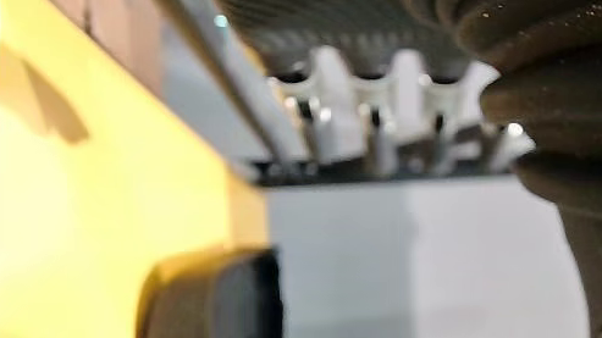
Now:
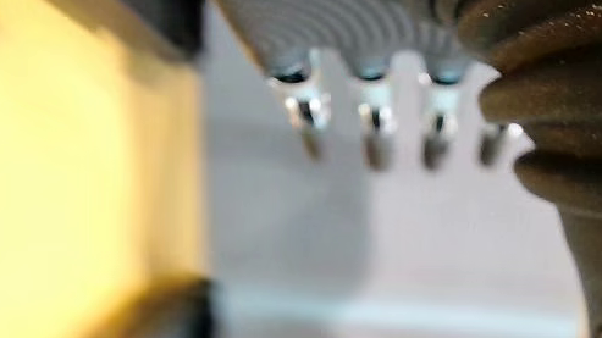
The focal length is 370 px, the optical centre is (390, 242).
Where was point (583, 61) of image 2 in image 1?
on the gripper
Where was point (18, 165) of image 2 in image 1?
out of view
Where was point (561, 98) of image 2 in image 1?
on the gripper
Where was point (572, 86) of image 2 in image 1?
on the gripper
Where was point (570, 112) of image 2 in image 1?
on the gripper
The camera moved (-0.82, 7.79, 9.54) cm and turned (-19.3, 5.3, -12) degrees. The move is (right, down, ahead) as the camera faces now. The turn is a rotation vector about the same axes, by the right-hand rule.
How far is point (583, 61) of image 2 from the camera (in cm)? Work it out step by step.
Same point in image 1: it moves with the camera, so can't triangulate
Depth by eye ≈ 4.7 cm
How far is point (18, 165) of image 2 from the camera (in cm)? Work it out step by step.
Same point in image 1: out of view, so can't triangulate
Depth by eye ≈ 18.3 cm
